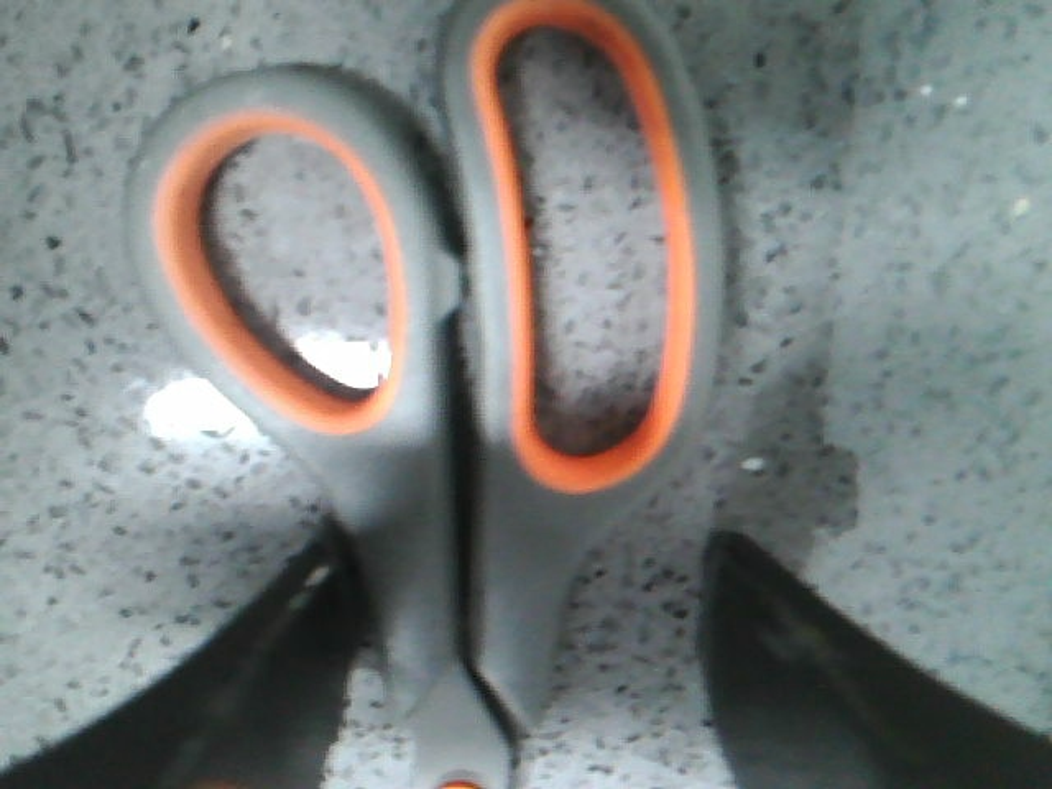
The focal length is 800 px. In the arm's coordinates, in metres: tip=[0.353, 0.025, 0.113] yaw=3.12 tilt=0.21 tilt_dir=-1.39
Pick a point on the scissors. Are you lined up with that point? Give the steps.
Scissors: pixel (484, 571)
Going straight down, the gripper lands at: (536, 596)
Gap right in the image ≈ -0.007 m
Gap up in the image ≈ 0.004 m
Image right, in the arm's axes = (cos(yaw), sin(yaw)) = (cos(3.12), sin(3.12)) = (-1.000, 0.022)
Image up, in the arm's axes = (-sin(yaw), cos(yaw)) = (-0.022, -1.000)
Move = gap right × image right + gap up × image up = -0.007 × (-1.000, 0.022) + 0.004 × (-0.022, -1.000) = (0.007, -0.004) m
Goal = tip + move = (0.353, 0.025) + (0.007, -0.004) = (0.360, 0.021) m
Length of the move = √(0.007² + (-0.004)²) = 0.008 m
Lined up (within 0.02 m)? 0.008 < 0.02, so yes
